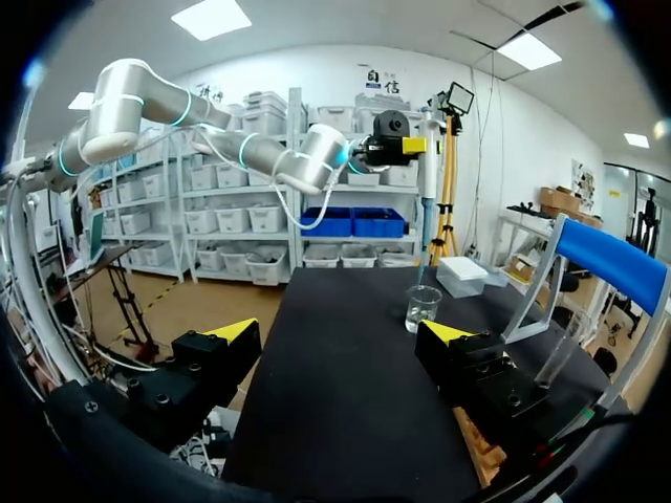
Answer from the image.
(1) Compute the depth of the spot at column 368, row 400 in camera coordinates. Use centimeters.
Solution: 26
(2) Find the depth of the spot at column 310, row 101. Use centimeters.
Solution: 194
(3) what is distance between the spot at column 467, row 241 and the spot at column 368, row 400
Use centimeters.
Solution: 266
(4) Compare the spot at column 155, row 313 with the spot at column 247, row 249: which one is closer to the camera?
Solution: spot at column 155, row 313
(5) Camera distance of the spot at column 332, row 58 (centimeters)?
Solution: 177
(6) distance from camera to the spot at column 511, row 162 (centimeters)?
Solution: 212
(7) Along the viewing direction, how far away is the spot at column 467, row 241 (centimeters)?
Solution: 242
